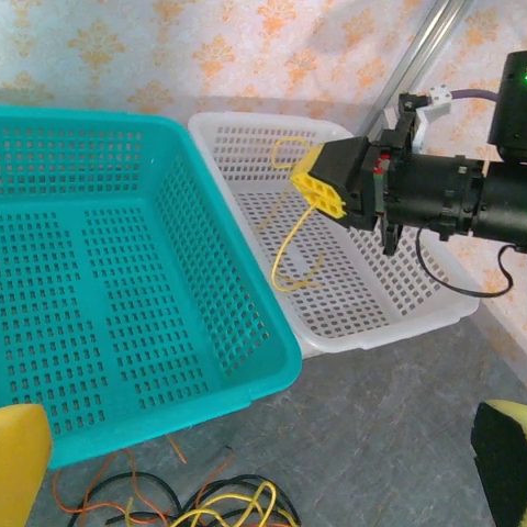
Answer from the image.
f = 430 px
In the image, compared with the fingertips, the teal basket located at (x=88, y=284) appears higher.
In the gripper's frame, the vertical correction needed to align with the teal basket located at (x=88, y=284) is 5.6 in down.
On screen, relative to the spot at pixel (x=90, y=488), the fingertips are higher.
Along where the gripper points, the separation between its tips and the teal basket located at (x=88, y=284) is 12.7 in.
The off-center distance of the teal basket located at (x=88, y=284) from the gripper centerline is 7.0 in left.
